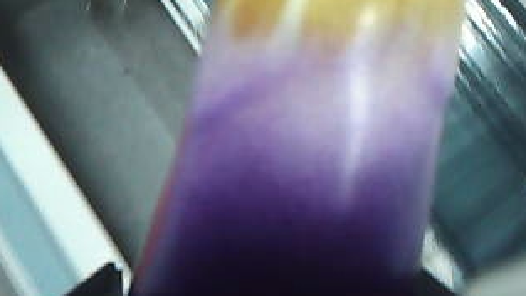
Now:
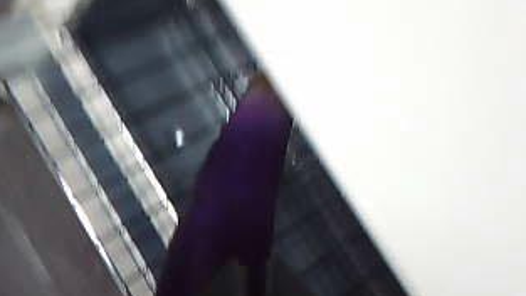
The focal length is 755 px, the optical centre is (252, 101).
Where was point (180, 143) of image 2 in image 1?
out of view
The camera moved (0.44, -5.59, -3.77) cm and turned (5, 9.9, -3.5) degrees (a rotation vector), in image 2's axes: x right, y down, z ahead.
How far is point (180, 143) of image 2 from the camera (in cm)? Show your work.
Same point in image 1: out of view, so can't triangulate
Depth by eye ~ 45.7 cm
